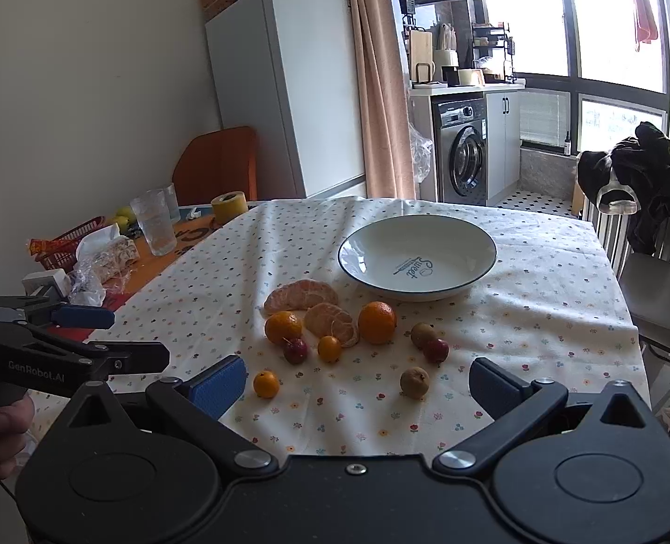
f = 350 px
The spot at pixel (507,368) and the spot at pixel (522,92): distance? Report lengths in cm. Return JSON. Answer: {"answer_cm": 290}
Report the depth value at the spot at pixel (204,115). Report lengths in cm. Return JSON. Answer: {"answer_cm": 142}
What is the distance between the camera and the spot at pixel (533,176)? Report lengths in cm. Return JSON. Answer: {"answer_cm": 251}
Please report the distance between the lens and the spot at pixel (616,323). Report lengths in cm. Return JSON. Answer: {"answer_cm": 29}
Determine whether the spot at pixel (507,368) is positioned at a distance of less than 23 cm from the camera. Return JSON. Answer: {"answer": false}
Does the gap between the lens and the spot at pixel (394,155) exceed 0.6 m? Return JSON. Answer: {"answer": true}
